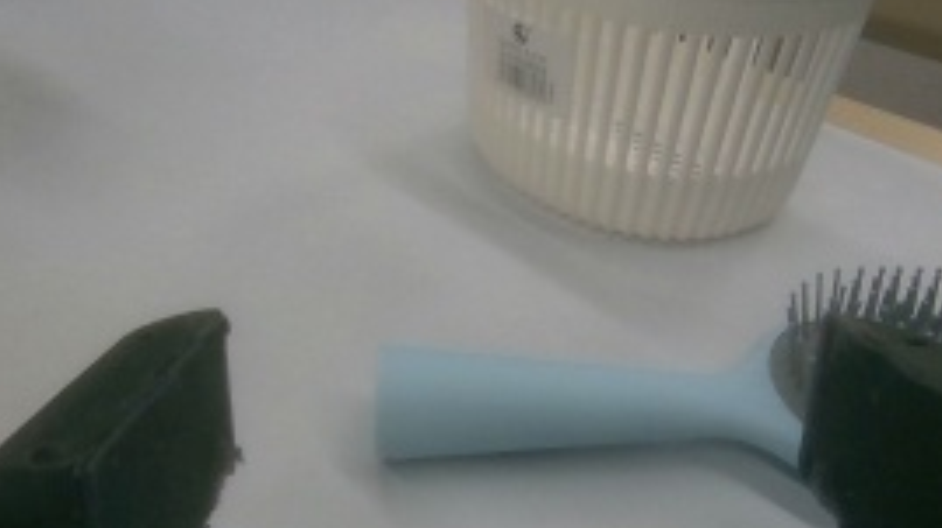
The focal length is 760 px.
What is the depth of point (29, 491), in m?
0.06
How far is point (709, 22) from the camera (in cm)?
23.4
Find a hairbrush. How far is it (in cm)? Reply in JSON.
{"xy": [583, 400], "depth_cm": 20.7}
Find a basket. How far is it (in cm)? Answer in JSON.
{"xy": [670, 75], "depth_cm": 24.8}
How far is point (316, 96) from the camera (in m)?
0.39
